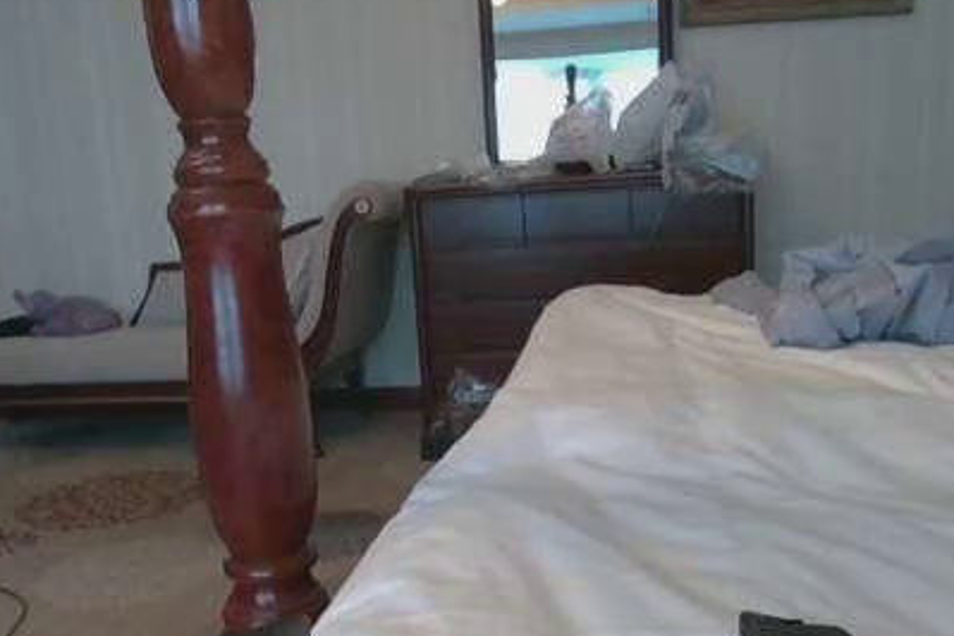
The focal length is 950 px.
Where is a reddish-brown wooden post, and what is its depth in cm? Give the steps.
Position in the image: (252, 433)
Edge pixels: (175, 229), (280, 217)
Size in pixels = √((280 − 175)² + (229 − 217)²) = 106 px
Real size ≈ 7.9 cm
Depth = focal length × real size ÷ size in pixels = 950 × 7.9 ÷ 106 = 70.8 cm
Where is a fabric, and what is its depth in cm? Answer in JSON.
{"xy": [668, 474], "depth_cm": 66.8}
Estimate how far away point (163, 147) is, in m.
3.75
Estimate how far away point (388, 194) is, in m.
3.08
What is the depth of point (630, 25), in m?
3.38
